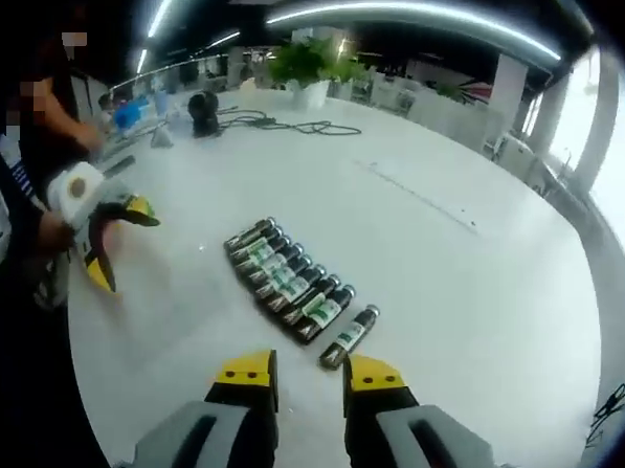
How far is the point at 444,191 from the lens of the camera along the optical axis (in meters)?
0.382

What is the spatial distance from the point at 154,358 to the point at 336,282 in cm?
19.6

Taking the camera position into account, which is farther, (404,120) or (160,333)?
(404,120)

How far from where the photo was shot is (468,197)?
37.8cm

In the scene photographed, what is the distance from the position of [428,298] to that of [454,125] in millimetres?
1073

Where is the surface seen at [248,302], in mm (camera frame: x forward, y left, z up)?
(202, 62, -65)

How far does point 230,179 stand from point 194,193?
0.070 m

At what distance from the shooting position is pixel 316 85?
2.395ft

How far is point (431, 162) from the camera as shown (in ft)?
1.585

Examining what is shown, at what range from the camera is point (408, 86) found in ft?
10.357

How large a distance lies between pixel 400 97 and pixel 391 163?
13.265 feet

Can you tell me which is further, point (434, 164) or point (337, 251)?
point (434, 164)

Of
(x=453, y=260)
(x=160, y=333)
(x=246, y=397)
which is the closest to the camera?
(x=246, y=397)

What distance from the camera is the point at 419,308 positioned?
0.200 m

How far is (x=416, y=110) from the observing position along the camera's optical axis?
0.952 metres

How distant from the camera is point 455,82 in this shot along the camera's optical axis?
3014 millimetres

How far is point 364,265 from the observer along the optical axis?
0.240 meters

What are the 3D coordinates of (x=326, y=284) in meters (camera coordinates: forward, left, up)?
(0.203, -0.013, -0.047)

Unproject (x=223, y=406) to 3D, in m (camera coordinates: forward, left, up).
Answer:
(0.052, 0.030, -0.056)

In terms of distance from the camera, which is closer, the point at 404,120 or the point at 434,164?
the point at 434,164

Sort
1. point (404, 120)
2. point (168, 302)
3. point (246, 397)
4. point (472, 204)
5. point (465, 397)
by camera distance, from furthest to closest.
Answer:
point (404, 120) → point (472, 204) → point (168, 302) → point (465, 397) → point (246, 397)

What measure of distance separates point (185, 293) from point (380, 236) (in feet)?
0.794

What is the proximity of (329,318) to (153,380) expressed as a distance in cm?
17.8
